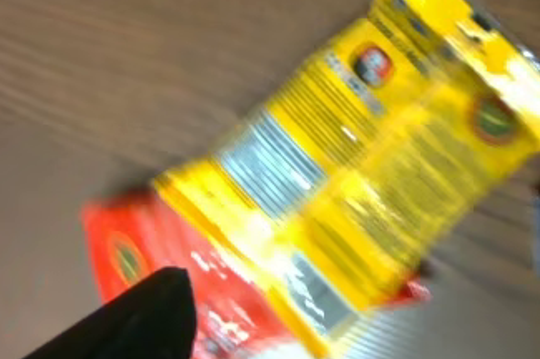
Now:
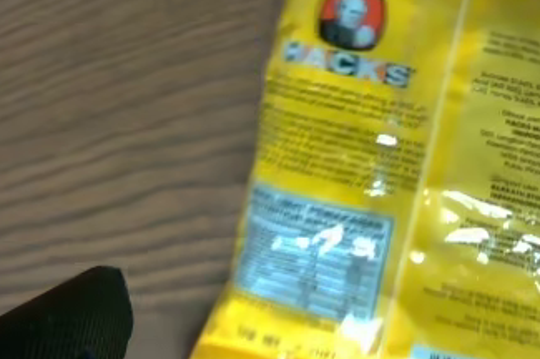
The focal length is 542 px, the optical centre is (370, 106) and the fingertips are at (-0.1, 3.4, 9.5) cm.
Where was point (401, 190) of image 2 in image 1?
[340, 165]
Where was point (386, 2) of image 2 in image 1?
[394, 69]
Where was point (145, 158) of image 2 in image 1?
[183, 59]
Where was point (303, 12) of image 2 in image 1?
[348, 45]
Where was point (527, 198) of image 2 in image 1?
[398, 205]
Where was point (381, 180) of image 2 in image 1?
[333, 153]
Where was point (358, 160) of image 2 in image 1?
[328, 135]
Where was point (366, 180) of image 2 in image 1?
[326, 147]
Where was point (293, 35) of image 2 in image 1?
[334, 51]
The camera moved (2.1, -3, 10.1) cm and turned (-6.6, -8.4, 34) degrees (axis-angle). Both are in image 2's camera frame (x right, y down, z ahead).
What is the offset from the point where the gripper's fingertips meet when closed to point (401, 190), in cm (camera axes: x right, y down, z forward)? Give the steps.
In image 1: (340, 165)
Lens distortion: small
Without the rotation = (340, 165) rotated by (6.6, 8.4, -34) degrees = (435, 90)
Shift in y = 90 - 190 = -100 px
Pixels from centre = 90 - 106 = -16 px
Depth = (focal length * move down - pixels from centre * move ahead) / shift = (542 * (-3) - (-16) * 10.1) / (-100) = (-1626 - (-161.6)) / (-100) = -1464.4 / (-100) = 14.6 cm
Right of the camera = (x - centre x) * depth / focal length = (401 - 370) * 14.6 / 542 = 0.8 cm
Down from the camera = (y - centre y) * depth / focal length = (190 - 106) * 14.6 / 542 = 2.3 cm
Offset = (right, down, depth) - fingertips = (0.8, 2.3, 14.6) - (-0.1, 3.4, 9.5) = (0.9, -1.1, 5.1) cm
Between the fingers? no
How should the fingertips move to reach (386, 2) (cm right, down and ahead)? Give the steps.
In image 1: (394, 69)
Lens distortion: small
Without the rotation = (394, 69) rotated by (6.6, 8.4, -34) degrees = (427, -23)
Shift in x = 427 - 386 = 41 px
Pixels from centre = 427 - 370 = 57 px
Depth = (focal length * move right - pixels from centre * move ahead) / shift = (542 * 2.1 - 57 * 10.1) / 41 = (1138.2 - 575.7) / 41 = 562.5 / 41 = 13.7 cm
Right of the camera = (x - centre x) * depth / focal length = (386 - 370) * 13.7 / 542 = 0.4 cm
Down from the camera = (y - centre y) * depth / focal length = (2 - 106) * 13.7 / 542 = -2.6 cm
Offset = (right, down, depth) - fingertips = (0.4, -2.6, 13.7) - (-0.1, 3.4, 9.5) = (0.5, -6.0, 4.2) cm
Between the fingers? no
